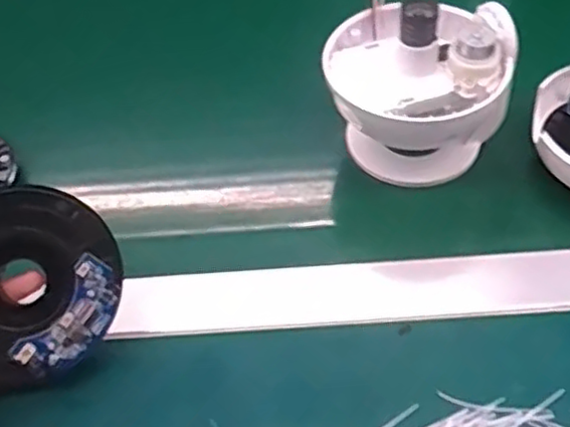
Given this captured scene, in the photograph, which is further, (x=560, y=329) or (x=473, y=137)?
(x=473, y=137)

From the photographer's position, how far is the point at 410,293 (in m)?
0.41

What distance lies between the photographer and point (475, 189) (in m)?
0.48

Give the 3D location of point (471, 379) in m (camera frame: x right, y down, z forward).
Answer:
(0.101, 0.088, 0.375)

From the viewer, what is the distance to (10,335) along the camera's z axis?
0.38m

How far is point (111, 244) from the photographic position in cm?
39.5

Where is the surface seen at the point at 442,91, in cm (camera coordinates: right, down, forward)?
(10.1, -7.8, 43.0)

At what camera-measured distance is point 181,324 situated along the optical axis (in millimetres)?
414

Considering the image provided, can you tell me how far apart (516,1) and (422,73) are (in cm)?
43.1

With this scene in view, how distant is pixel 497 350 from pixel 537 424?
1.76 inches

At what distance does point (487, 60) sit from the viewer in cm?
41.6

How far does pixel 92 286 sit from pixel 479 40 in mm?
268

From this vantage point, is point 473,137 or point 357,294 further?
point 473,137

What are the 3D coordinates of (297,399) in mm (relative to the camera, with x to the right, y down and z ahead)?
(7, 97, 372)

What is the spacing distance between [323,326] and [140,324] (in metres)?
0.11

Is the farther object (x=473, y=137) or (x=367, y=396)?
(x=473, y=137)

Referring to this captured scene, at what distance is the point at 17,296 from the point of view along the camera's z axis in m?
0.39

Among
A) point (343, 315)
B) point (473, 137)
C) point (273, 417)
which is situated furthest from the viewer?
point (473, 137)

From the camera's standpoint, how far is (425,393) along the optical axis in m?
0.37

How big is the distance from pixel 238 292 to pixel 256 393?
0.07m

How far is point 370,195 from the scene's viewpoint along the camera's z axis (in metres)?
0.49

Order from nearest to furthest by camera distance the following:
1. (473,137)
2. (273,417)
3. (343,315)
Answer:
1. (273,417)
2. (343,315)
3. (473,137)

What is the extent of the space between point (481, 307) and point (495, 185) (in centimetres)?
11.1
